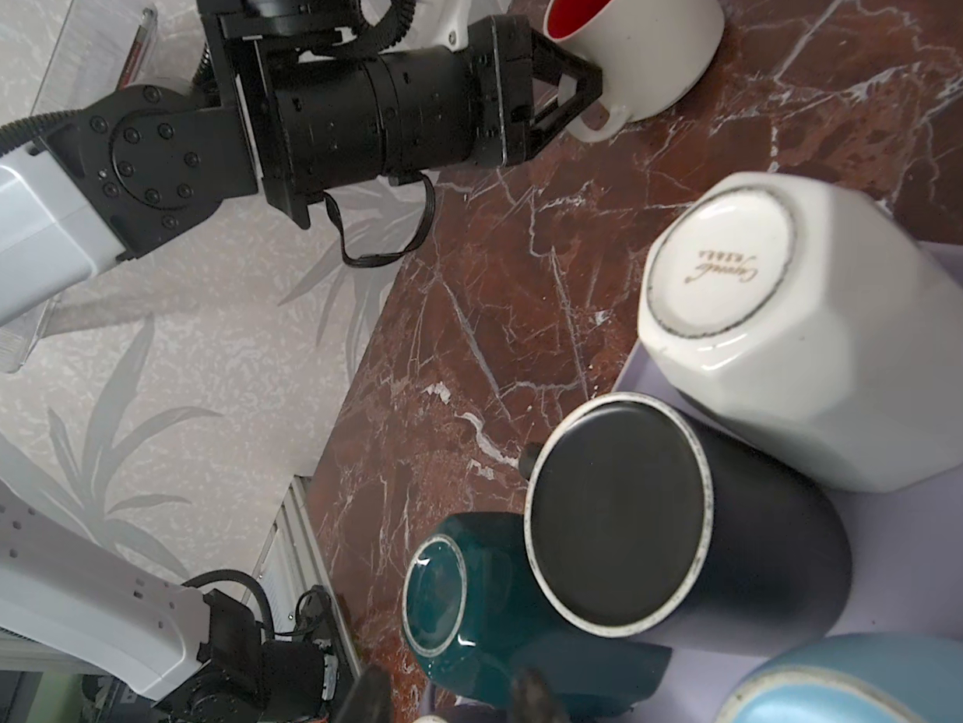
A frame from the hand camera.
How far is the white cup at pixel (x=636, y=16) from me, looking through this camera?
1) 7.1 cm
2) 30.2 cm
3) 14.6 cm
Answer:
2
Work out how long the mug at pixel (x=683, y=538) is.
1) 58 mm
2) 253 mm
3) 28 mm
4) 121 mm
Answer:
4
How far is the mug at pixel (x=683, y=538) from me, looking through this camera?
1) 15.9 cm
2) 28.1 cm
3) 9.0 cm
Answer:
1
